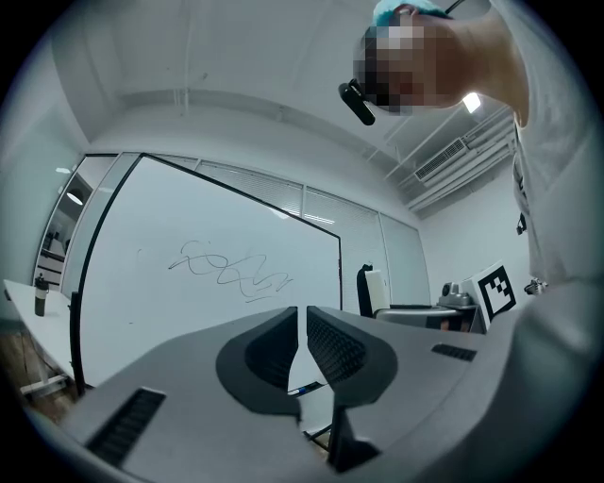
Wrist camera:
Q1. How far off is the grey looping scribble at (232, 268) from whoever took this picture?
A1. 0.50 m

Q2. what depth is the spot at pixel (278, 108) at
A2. 1.52 m

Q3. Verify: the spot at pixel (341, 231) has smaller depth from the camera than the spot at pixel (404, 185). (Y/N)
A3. Y

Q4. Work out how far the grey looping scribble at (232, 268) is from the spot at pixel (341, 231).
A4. 1.20 m

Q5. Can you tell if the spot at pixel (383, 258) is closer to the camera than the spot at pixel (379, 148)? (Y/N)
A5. Y

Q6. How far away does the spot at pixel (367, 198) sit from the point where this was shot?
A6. 1.85 m

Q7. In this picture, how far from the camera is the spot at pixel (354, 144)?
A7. 2.03 m

